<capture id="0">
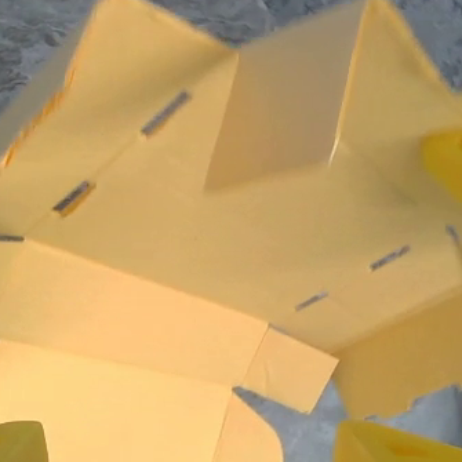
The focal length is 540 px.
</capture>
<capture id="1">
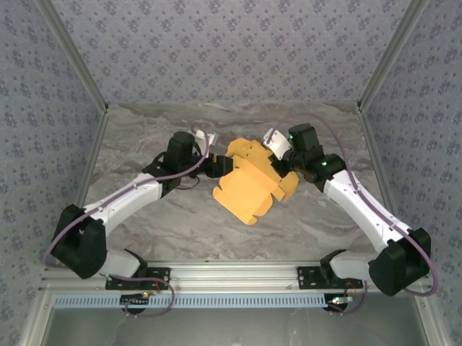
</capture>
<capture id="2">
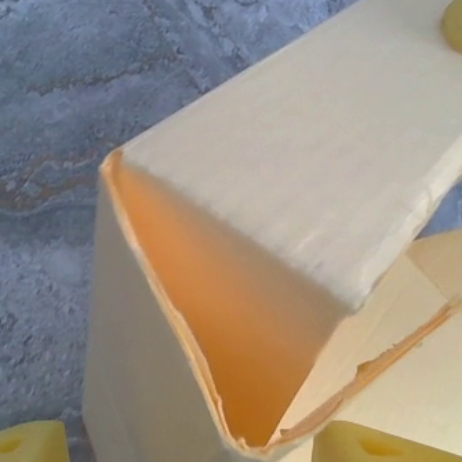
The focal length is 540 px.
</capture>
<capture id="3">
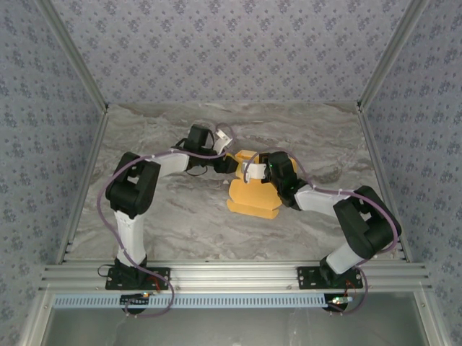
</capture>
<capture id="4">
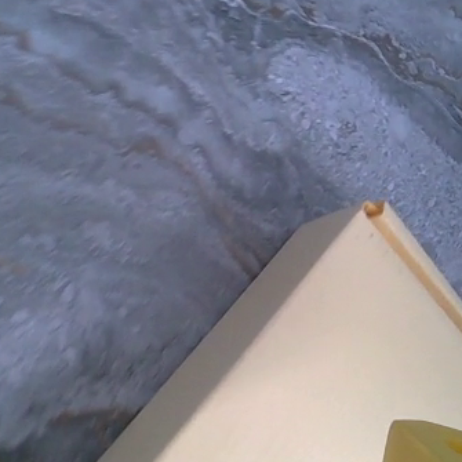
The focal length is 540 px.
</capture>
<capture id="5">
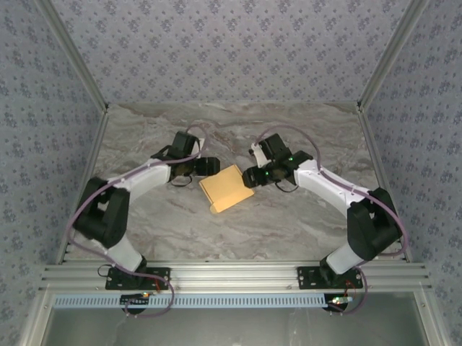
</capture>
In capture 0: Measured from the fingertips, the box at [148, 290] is 14.4 cm away.
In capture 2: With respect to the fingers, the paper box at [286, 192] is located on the right.
